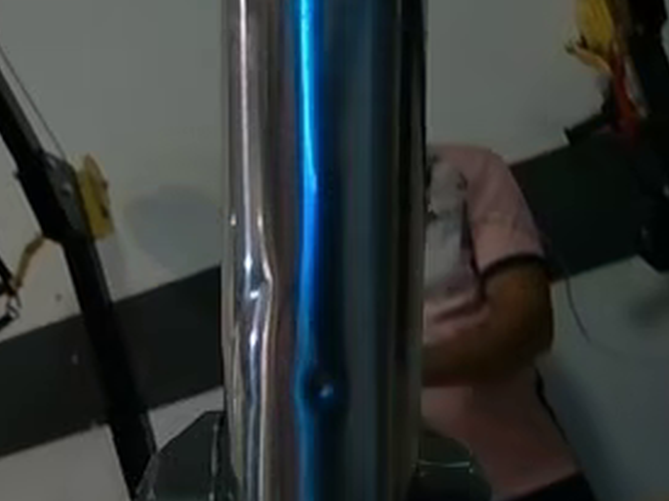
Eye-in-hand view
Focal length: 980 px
Need depth of pixel 502,268 from the camera. Answer in centimetres.
Answer:
119.1
how far pixel 280,490 from pixel 412,224
Answer in centimetres.
Answer:
2.4
distance from camera to pixel 319,207 in centimetres?
Answer:
7.7
Report the depth value at pixel 271,385. Answer in centimetres.
Answer:
7.6
Checking: how far is pixel 412,224 from my camera right now in centimetres?
Answer:
8.0
Depth reading at pixel 298,144 in centimetres?
Answer:
7.8
